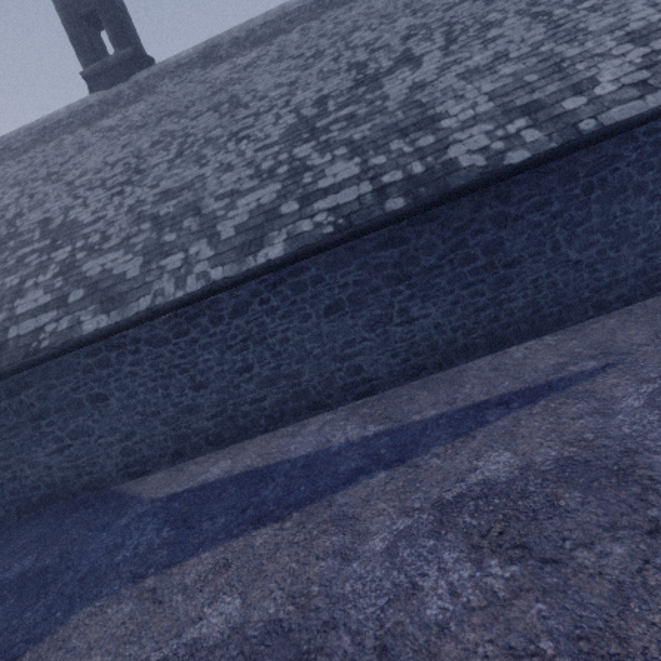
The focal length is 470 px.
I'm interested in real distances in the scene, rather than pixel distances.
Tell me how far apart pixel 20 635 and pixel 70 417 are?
3.71 metres

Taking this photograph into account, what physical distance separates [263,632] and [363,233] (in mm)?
5415

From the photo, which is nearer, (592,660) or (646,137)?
(592,660)

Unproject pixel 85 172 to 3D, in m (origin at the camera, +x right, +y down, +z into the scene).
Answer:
(-6.20, -4.02, 11.45)

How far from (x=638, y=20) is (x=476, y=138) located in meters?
3.69

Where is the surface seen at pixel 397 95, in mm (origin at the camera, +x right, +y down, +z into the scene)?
(1328, -4675, 8968)

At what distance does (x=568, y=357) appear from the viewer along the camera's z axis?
719 centimetres

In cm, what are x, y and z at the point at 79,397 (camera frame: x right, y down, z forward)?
(-468, 120, 888)

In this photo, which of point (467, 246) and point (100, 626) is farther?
point (467, 246)

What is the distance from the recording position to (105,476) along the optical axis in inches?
366

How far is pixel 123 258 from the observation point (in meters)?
9.11

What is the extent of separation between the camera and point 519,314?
8115mm

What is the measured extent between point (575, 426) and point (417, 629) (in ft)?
9.66

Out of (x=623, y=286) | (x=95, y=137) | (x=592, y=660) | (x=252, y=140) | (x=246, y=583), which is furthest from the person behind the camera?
(x=95, y=137)

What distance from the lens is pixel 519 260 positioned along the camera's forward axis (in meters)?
7.86

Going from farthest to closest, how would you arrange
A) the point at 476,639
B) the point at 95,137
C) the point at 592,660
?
1. the point at 95,137
2. the point at 476,639
3. the point at 592,660

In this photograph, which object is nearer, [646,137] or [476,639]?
[476,639]

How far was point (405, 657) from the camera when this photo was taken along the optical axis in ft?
12.9

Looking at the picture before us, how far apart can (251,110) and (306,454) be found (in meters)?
7.77

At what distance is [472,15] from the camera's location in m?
9.56

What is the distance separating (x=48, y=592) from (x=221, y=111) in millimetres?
9870

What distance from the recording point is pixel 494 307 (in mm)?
8099

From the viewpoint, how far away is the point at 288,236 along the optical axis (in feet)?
26.3
